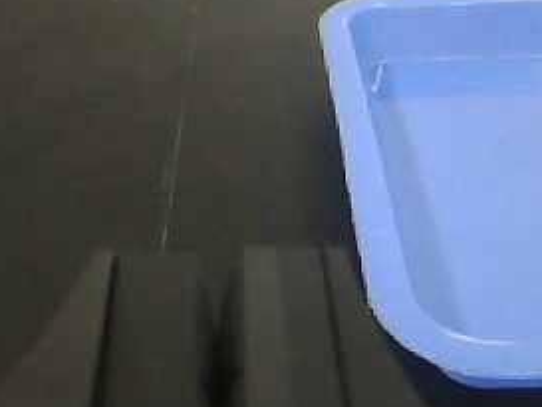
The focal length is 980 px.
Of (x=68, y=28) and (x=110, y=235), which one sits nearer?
(x=110, y=235)

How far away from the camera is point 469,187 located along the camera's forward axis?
410 mm

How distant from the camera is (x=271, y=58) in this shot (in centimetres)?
50.9

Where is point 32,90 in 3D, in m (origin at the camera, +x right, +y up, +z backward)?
(-0.121, 0.057, -0.489)

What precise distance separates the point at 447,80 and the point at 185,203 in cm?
15.3

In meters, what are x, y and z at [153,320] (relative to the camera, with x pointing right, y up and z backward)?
(-0.012, -0.012, -0.100)

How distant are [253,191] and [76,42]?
0.174 metres

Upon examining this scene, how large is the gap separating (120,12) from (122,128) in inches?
5.14

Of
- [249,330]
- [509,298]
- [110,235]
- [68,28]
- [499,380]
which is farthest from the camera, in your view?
[68,28]

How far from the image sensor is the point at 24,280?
1.224 ft

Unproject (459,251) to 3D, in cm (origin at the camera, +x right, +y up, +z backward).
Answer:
(7.0, -1.7, -37.9)

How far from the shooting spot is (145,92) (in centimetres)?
48.6

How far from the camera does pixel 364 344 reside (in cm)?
9.7

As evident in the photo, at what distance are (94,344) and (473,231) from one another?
307 millimetres

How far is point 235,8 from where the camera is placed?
0.563 metres

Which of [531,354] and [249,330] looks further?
[531,354]

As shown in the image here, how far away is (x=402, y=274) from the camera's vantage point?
0.326 meters

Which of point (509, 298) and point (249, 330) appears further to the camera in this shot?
point (509, 298)

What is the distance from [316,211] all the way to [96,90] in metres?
0.150

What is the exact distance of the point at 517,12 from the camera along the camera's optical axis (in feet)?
1.609

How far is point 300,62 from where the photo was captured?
0.506 meters

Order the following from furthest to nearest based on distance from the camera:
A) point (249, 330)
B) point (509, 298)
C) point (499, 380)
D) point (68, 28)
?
point (68, 28)
point (509, 298)
point (499, 380)
point (249, 330)

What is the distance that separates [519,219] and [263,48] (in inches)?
7.30
